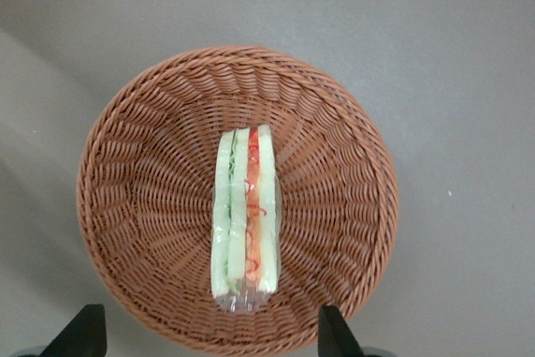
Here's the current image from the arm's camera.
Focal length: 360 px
Dragging the basket @ (127, 199) to the right in the image: toward the centre or away from the centre?
toward the centre
Does the right half of the photo contain more or less of the basket @ (127, 199) than the left half?
less
